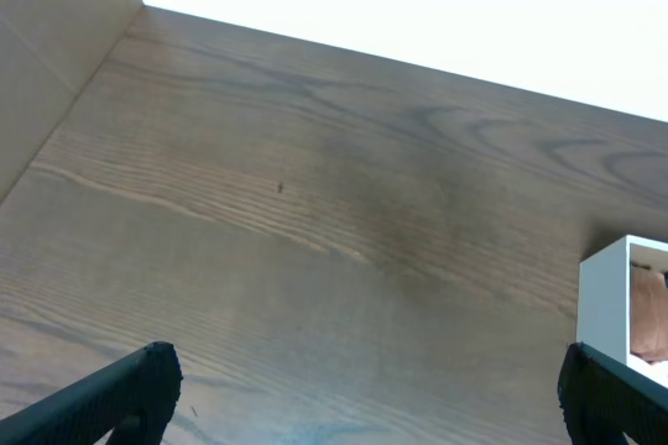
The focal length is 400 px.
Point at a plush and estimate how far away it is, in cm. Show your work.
Location: (655, 322)
Edge pixels: (655, 272), (655, 361)
Span in the image = 361 − 272 = 89 px
Actual span ≈ 9.4 cm
Depth = focal length × actual span ÷ span in the image = 400 × 9.4 ÷ 89 = 42.2 cm
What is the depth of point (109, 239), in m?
0.54
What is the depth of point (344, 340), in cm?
48.7
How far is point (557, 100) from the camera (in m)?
0.64
